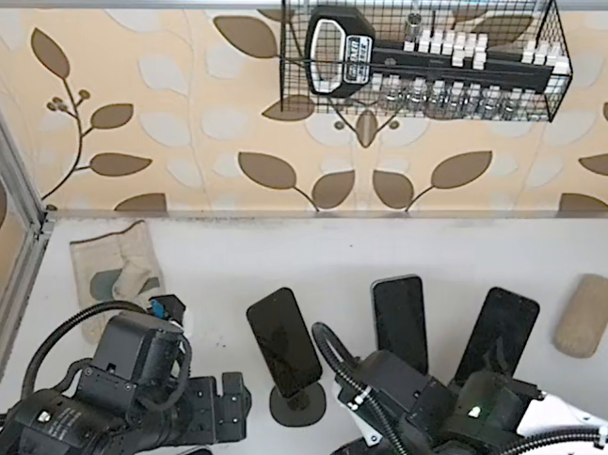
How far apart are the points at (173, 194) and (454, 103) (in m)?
0.558
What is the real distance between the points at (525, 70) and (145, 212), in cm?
70.9
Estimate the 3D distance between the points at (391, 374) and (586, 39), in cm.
67.1
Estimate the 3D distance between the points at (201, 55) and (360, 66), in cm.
28.0
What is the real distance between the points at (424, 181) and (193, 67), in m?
0.438
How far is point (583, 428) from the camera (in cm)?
51.7
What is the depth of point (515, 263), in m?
1.190
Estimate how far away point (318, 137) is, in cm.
113.8
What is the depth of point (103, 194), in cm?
123.4
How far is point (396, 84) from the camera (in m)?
0.886
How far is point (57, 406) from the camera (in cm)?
51.1
